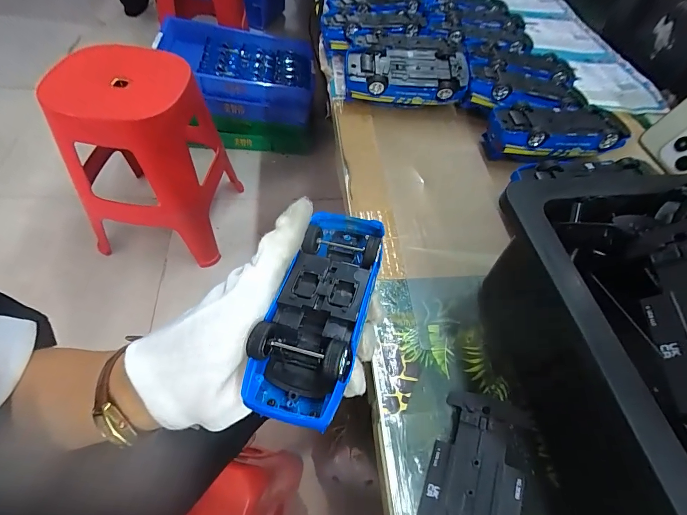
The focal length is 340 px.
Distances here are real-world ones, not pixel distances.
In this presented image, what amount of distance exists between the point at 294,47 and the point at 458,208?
4.377 ft

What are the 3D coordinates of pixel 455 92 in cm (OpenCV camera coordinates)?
(12.0, -17.7, 36.7)

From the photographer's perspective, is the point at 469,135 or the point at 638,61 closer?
the point at 469,135

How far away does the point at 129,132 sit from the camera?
29.58 inches

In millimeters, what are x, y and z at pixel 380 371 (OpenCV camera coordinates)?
(25, 76, 228)

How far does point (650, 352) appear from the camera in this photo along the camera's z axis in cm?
15.9

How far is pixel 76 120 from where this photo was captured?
2.368 ft

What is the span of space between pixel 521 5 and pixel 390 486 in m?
0.83

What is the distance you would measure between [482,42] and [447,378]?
0.41 meters

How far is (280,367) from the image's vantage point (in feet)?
0.64

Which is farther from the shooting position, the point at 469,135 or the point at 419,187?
the point at 469,135

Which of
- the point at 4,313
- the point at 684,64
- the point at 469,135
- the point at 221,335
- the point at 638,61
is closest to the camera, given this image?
the point at 221,335

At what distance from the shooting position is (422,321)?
0.25m

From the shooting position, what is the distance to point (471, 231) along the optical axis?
302 millimetres

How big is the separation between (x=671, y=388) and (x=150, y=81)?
1027 mm

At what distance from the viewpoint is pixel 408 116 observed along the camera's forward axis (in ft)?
1.27

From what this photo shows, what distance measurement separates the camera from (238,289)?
0.19 meters

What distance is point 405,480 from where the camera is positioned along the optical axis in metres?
0.20

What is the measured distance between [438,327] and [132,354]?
0.19 metres

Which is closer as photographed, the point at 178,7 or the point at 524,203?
the point at 524,203

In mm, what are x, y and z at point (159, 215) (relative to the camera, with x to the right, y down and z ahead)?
(-485, -110, 902)

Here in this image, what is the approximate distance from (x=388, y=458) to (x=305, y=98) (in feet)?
3.99

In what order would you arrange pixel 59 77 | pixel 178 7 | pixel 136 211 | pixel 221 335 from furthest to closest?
pixel 178 7 > pixel 136 211 > pixel 59 77 > pixel 221 335
